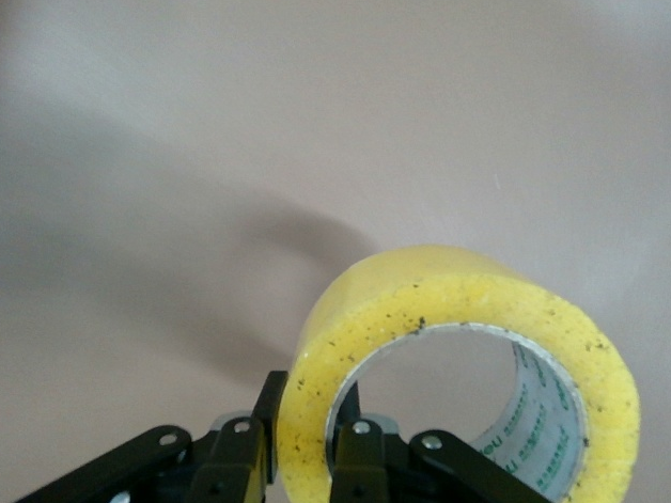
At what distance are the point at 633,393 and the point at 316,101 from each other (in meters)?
0.216

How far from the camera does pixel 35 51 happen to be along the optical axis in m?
0.236

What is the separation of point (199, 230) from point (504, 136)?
20.6cm

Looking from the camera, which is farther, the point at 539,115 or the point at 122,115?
the point at 539,115

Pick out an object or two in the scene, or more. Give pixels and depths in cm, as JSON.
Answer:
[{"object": "tape", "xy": [462, 293], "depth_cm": 11.3}]

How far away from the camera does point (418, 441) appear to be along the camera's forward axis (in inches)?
4.34

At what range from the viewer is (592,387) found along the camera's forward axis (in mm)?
117

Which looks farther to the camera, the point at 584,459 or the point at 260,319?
the point at 260,319

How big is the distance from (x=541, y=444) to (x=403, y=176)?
0.568 feet

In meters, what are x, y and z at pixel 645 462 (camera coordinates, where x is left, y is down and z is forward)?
(-0.239, 0.163, 0.314)

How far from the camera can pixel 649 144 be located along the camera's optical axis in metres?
0.285

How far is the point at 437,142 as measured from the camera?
0.267 meters

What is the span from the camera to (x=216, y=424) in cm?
12.6

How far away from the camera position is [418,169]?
26.8cm

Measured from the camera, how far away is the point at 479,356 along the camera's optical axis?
0.287 meters

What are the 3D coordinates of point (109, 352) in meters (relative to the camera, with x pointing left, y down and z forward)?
(0.141, 0.064, 0.257)

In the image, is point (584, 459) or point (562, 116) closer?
point (584, 459)

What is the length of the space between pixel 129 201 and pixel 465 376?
0.248 meters
